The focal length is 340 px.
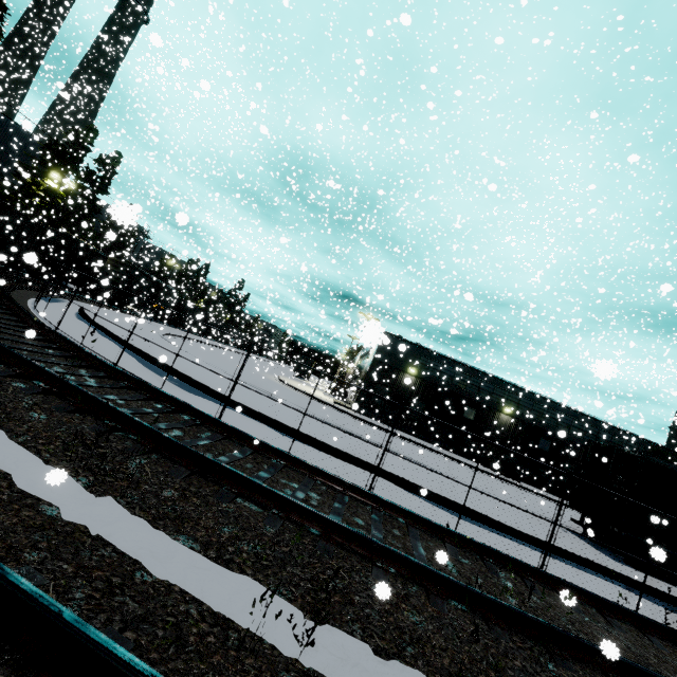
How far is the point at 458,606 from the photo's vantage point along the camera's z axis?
399 cm

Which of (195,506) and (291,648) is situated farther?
(195,506)

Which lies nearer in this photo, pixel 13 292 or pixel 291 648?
pixel 291 648

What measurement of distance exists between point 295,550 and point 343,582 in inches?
23.7

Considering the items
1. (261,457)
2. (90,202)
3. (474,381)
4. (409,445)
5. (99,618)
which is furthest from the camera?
(90,202)

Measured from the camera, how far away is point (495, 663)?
10.8 feet

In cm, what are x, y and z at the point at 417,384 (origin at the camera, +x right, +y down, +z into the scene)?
(726, 424, 3117)

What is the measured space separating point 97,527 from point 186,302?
51223 mm

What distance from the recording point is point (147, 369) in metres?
13.0

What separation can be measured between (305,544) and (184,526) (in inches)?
53.6

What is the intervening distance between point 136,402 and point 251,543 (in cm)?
452

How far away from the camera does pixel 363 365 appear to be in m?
40.4

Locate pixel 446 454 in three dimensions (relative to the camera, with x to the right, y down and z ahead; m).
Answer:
(8.34, 8.91, 26.05)

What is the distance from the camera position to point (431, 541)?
580cm

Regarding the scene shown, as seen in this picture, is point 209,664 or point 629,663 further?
point 629,663

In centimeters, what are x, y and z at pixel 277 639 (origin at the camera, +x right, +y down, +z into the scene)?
(-47, 233, 262)

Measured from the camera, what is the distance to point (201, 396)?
12.2m

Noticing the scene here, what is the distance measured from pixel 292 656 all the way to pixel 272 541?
4.33 feet

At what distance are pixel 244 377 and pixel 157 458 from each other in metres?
19.4

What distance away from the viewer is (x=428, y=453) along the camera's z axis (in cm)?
2411

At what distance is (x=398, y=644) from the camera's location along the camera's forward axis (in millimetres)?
3078

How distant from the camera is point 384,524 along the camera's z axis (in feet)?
18.7

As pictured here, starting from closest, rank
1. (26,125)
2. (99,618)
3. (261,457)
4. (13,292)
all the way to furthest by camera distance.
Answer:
(99,618), (261,457), (26,125), (13,292)
